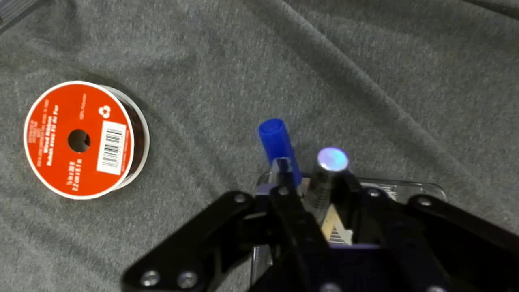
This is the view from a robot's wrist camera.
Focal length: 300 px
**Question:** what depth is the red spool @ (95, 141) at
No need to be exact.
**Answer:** Looks like 26 centimeters.

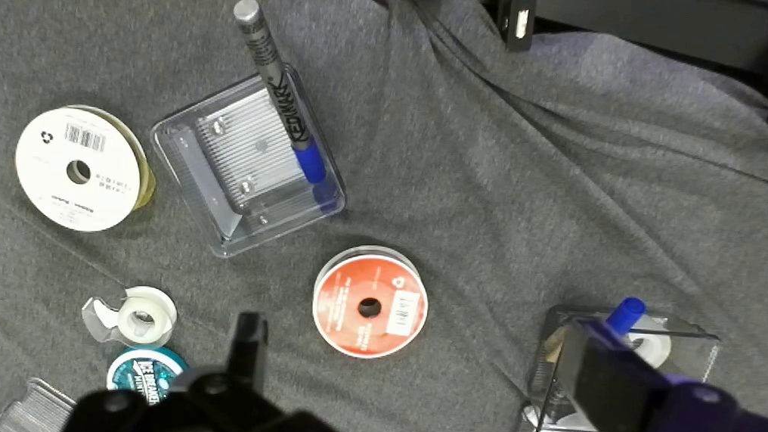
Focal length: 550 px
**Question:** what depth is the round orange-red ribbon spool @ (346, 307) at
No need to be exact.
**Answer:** Looks like 50 centimeters.

